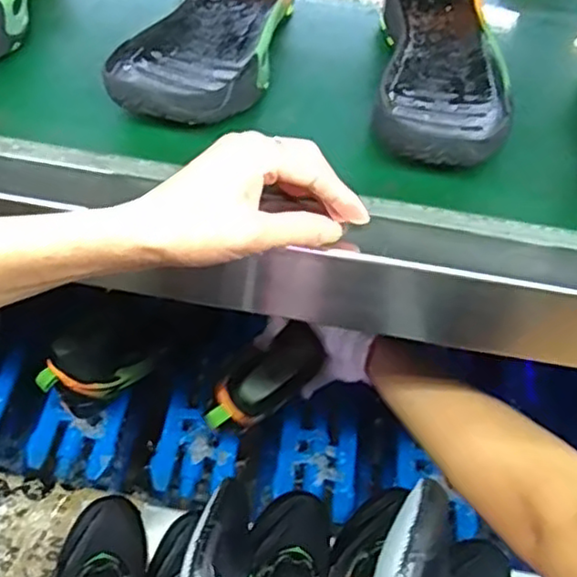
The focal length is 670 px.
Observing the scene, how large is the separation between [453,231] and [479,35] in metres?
0.189

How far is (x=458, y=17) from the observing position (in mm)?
561

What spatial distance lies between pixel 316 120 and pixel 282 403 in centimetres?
34.1

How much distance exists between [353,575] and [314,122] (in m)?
0.405

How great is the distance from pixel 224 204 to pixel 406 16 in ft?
0.914

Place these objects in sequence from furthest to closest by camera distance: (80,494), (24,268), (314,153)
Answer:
(80,494) → (314,153) → (24,268)

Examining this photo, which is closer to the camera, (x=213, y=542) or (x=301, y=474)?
(x=213, y=542)

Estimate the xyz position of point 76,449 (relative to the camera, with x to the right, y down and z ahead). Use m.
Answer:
(-0.241, 0.182, 0.739)

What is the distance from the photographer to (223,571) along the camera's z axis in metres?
0.474

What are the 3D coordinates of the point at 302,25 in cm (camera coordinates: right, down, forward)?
(1.1, -22.1, 58.2)

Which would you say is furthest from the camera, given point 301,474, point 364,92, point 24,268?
point 301,474

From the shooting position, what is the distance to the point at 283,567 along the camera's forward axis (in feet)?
1.966

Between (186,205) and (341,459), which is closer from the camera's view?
(186,205)

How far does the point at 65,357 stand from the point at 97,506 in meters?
0.159

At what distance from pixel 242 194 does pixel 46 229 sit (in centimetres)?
10.5

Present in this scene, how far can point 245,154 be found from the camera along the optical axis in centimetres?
37.8

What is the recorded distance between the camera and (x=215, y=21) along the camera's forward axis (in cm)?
53.0

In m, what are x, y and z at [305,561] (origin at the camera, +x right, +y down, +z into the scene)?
(0.016, 0.253, 0.607)

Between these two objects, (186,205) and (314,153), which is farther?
(314,153)

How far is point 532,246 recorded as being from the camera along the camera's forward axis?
0.457 meters

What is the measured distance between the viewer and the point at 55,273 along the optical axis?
1.170ft

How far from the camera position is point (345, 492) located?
2.471 feet

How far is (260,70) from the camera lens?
49.6cm
